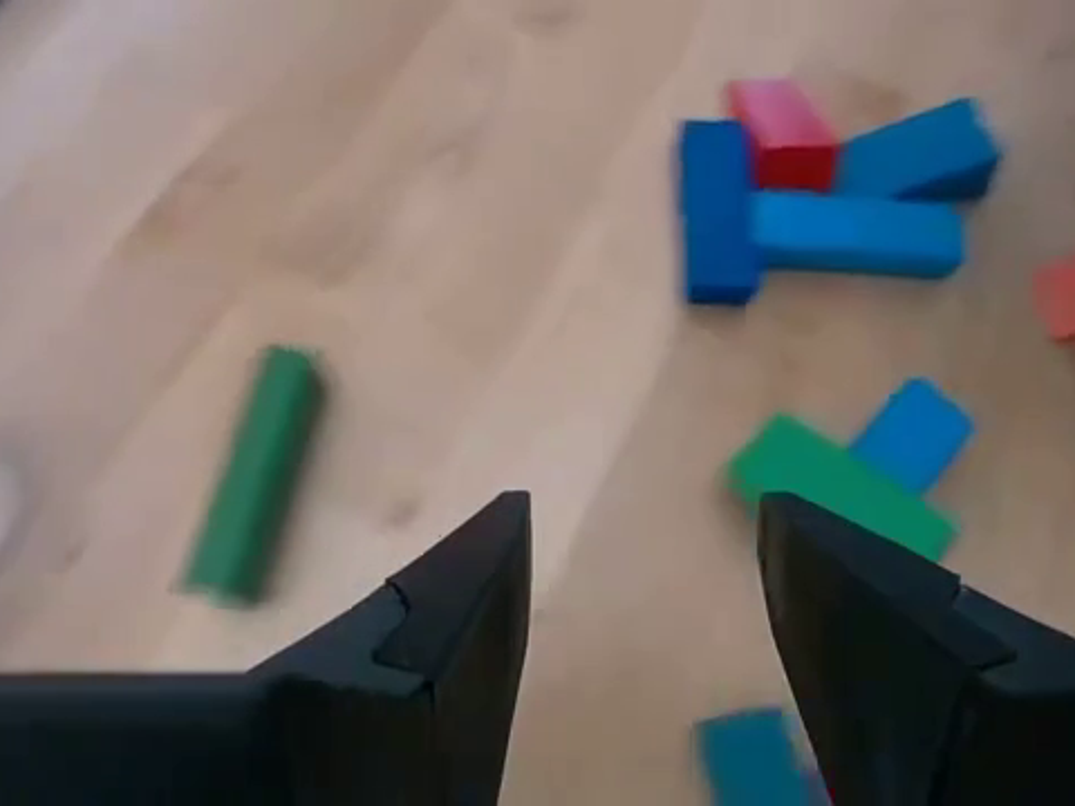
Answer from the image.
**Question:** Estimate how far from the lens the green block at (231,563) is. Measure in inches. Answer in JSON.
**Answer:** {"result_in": 7.5}

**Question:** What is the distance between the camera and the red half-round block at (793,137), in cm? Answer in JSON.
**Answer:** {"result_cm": 25.8}

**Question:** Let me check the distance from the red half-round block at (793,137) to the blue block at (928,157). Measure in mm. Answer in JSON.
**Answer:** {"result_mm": 54}

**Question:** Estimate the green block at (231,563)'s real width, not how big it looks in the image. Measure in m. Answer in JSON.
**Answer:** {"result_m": 0.021}

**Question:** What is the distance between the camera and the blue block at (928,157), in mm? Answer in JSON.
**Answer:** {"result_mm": 268}

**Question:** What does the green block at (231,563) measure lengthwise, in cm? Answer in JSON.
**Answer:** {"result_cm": 7.2}

